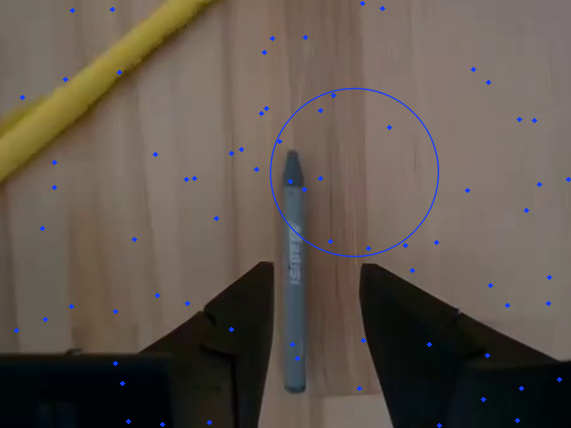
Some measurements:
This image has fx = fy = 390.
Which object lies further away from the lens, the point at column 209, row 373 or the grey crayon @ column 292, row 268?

The grey crayon @ column 292, row 268 is farther.

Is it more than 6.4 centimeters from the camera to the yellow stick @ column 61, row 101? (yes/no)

Yes.

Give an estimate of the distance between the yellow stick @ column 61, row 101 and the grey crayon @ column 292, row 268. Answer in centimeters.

About 10.4 centimeters apart.

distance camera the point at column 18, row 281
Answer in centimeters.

15.0 centimeters or so.

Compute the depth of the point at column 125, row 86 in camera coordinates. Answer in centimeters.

Estimated at 14.8 centimeters.

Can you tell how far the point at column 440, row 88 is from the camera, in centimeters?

Around 14.1 centimeters.

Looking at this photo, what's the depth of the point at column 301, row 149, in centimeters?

Maybe 14.4 centimeters.

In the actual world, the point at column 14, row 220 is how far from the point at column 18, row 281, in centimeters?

That's roughly 2.4 centimeters.

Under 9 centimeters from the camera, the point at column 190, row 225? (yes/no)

No.

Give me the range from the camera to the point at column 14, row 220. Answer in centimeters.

15.0 centimeters, roughly.

